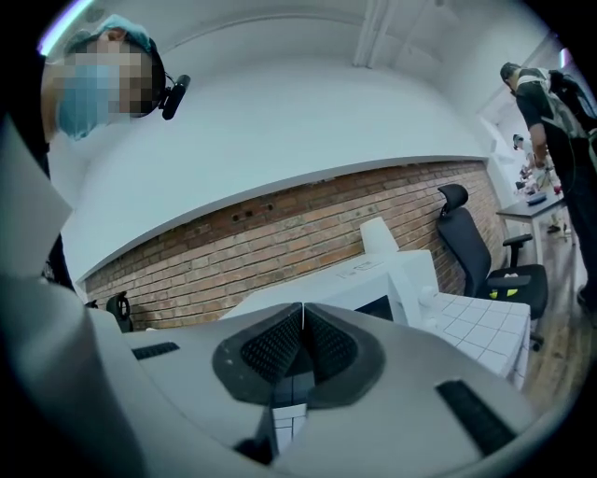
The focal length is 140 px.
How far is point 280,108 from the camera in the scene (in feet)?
2.282

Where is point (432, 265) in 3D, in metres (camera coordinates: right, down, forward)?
(0.257, 0.059, 0.218)

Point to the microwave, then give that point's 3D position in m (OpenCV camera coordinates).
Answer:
(373, 281), at (0.115, 0.074, 0.209)

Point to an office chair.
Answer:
(485,253)

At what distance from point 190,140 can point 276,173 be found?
643 mm

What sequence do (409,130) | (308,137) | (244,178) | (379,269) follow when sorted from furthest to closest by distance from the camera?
1. (409,130)
2. (308,137)
3. (244,178)
4. (379,269)

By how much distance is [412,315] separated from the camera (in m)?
0.181

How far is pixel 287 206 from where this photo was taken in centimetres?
73.5

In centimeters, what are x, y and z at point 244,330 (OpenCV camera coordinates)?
(-3.0, 5.1, 6.4)

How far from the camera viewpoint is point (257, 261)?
2.232ft

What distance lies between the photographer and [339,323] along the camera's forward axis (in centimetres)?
7.4

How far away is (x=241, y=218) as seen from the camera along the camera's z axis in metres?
0.713

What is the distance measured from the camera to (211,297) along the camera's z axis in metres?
0.634

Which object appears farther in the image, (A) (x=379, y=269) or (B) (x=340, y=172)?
(B) (x=340, y=172)

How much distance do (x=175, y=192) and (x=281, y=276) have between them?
2.333ft

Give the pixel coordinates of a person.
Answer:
[546, 104]

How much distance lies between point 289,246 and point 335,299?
20.11 inches

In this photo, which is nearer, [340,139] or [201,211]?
[201,211]

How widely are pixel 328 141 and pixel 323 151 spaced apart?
84mm

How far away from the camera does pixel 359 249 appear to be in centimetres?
71.3
